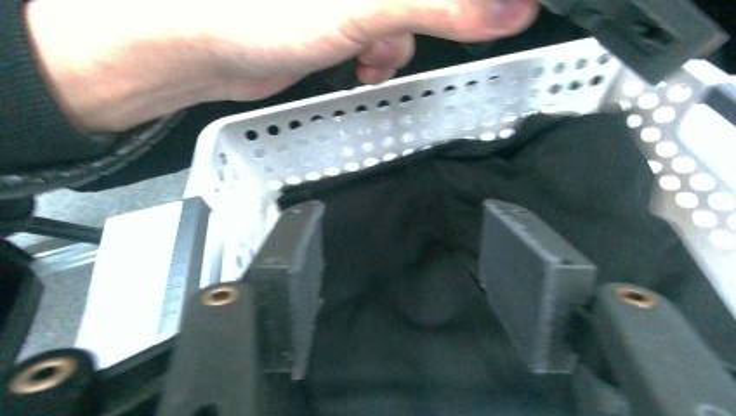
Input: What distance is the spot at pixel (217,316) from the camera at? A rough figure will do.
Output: 6 centimetres
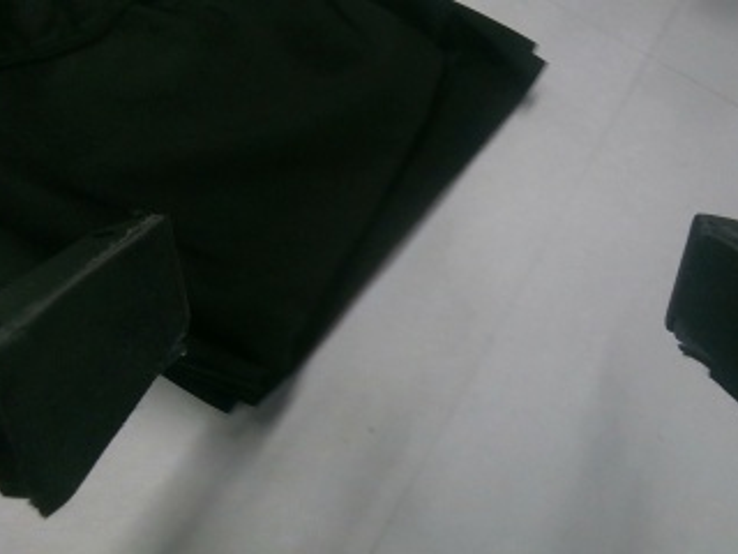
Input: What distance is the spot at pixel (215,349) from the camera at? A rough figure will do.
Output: 12 centimetres
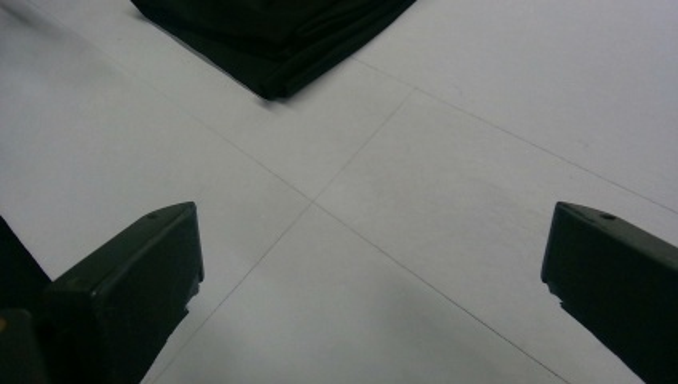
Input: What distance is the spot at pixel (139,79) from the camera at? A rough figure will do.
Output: 23 centimetres
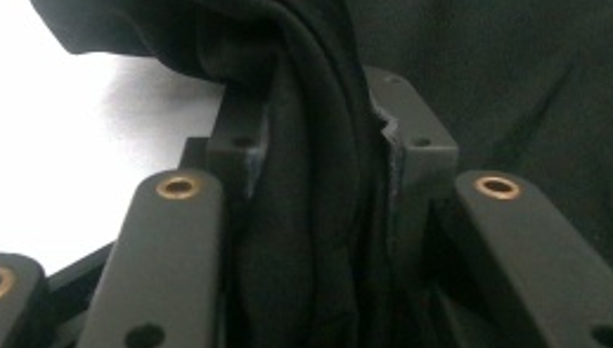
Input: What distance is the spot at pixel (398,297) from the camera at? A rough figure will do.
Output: 9 centimetres
